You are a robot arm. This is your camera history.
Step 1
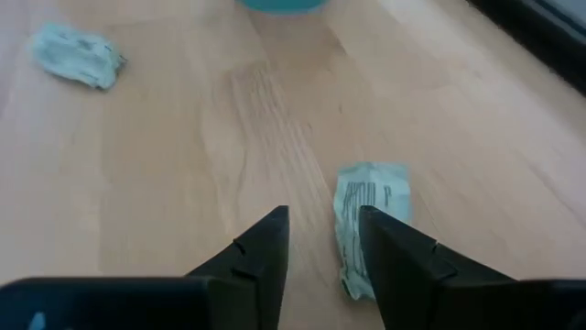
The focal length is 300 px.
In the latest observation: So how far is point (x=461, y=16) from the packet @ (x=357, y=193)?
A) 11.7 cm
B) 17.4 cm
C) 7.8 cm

B

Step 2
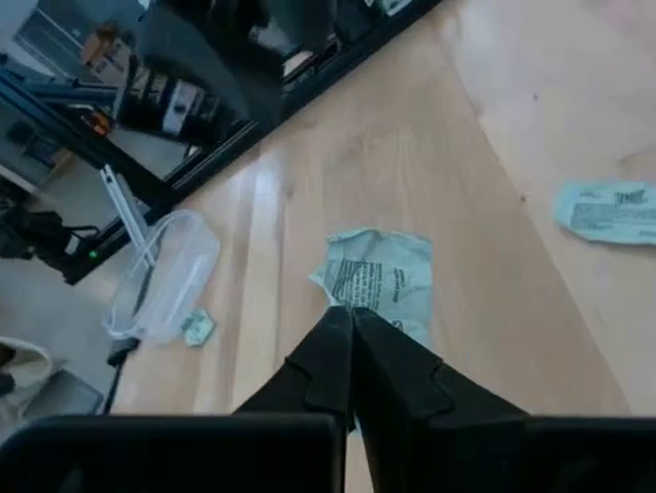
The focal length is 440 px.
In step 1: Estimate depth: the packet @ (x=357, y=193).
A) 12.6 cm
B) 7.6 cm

A

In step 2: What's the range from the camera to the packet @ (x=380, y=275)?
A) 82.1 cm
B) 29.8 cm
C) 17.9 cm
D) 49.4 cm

B

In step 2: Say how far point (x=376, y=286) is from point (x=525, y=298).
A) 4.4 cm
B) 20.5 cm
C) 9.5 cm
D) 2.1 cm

C

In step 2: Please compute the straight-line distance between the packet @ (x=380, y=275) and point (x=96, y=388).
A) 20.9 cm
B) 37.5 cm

B

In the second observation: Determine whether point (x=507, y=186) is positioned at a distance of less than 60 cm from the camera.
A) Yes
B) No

A

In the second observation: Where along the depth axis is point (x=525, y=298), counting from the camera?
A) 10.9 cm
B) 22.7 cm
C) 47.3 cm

B

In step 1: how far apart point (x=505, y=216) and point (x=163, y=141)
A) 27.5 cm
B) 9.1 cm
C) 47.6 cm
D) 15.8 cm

D

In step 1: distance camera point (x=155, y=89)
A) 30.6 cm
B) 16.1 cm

B

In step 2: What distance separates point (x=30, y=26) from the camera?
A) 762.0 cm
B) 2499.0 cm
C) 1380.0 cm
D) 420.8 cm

D

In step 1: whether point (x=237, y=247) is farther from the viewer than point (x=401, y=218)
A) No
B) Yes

A

